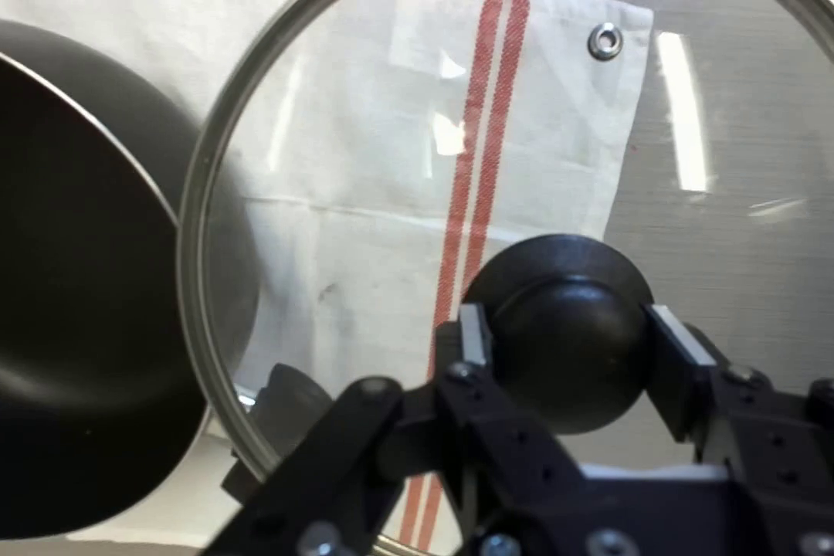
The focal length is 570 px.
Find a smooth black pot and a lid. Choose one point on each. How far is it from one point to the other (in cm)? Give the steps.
Smooth black pot: at (83, 404), depth ~ 35.6 cm
Lid: at (436, 130), depth ~ 31.7 cm
Gap across the image ~ 27.6 cm
Depth gap = 35.6 - 31.7 = 3.9 cm
Total distance = sqrt(gap across the image**2 + depth gap**2) = sqrt(27.6**2 + 3.9**2) = 27.9 cm
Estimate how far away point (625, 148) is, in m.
0.32
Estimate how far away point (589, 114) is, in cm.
31.4
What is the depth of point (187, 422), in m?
0.31
